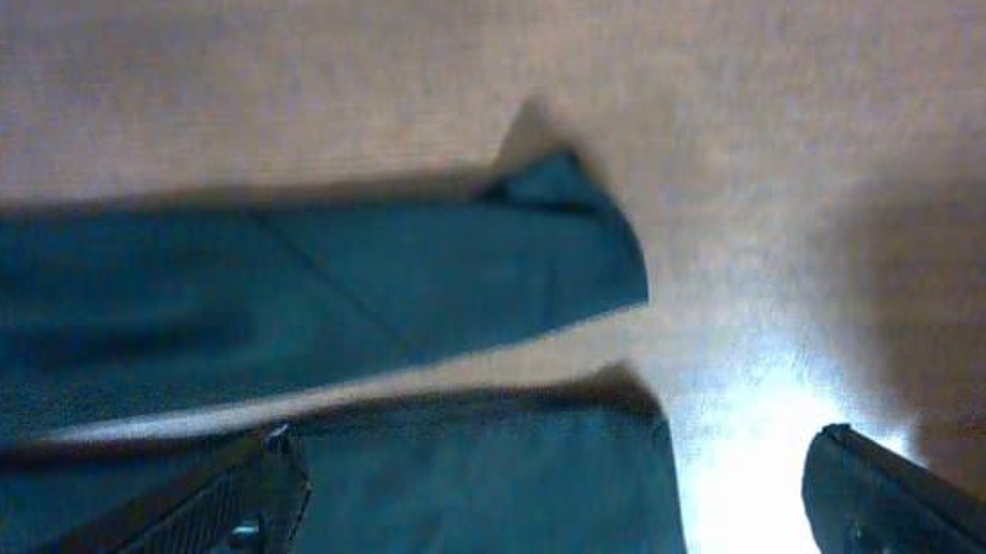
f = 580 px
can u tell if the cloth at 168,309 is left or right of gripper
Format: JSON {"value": "left"}
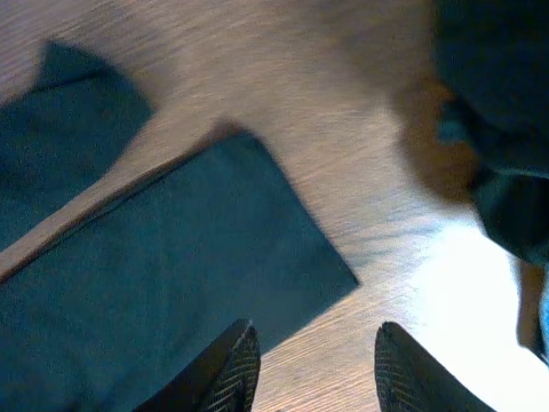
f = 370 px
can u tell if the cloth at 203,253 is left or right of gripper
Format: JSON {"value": "left"}
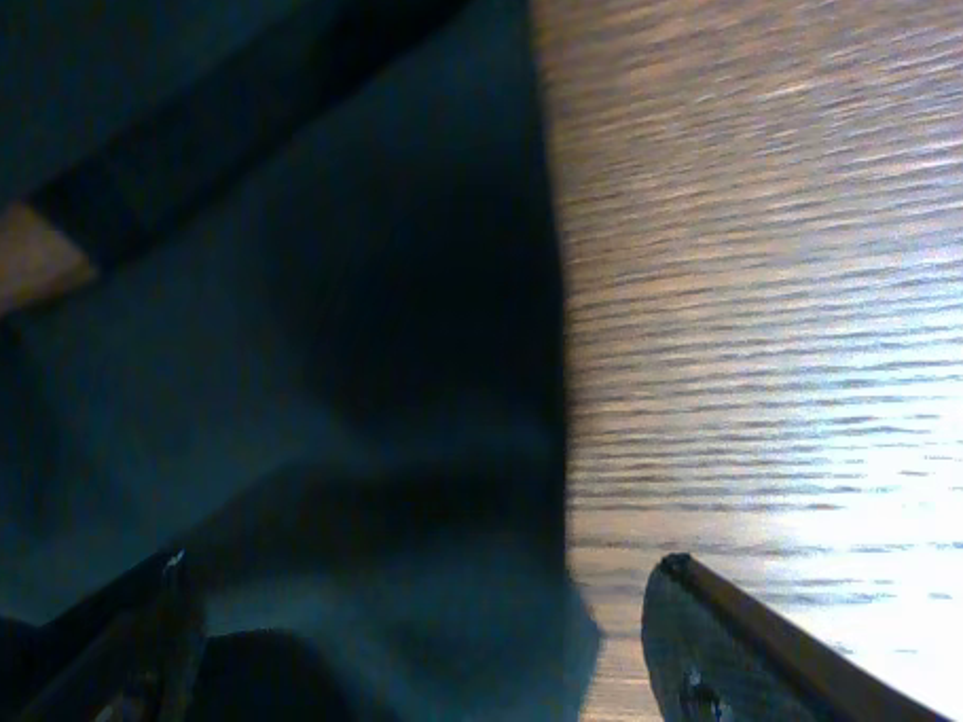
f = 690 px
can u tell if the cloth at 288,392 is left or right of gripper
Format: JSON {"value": "left"}
